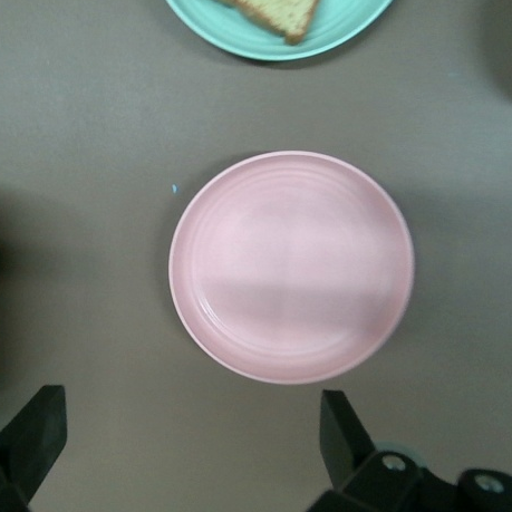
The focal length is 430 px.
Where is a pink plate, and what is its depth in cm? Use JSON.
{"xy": [292, 267], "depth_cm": 37.8}
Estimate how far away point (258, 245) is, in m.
0.375
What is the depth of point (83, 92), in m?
0.354
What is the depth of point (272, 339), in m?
0.392
